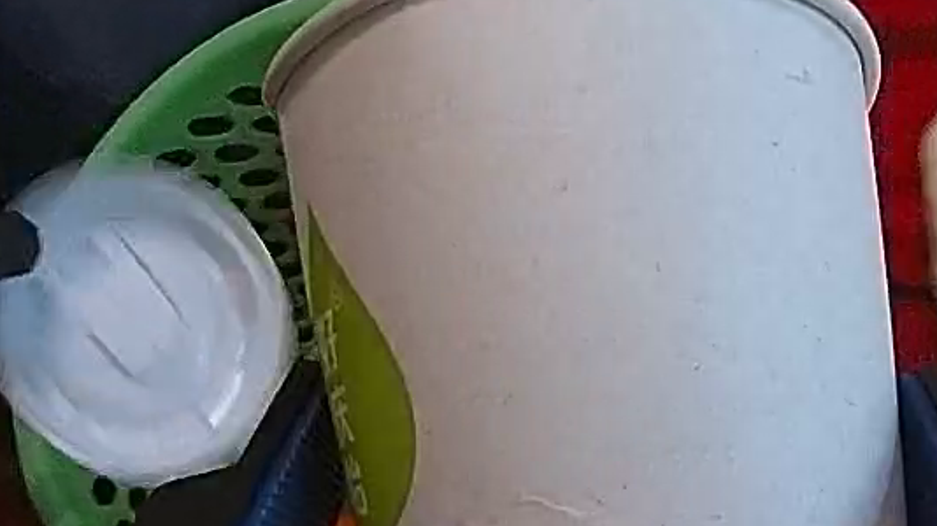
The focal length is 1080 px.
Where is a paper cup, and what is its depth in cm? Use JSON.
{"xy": [578, 163], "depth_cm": 9.2}
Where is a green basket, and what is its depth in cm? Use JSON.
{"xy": [207, 116], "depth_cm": 44.7}
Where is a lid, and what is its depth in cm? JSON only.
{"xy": [109, 307], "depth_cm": 30.0}
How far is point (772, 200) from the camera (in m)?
0.096
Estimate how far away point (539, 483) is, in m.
0.085
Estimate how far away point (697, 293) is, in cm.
9.0
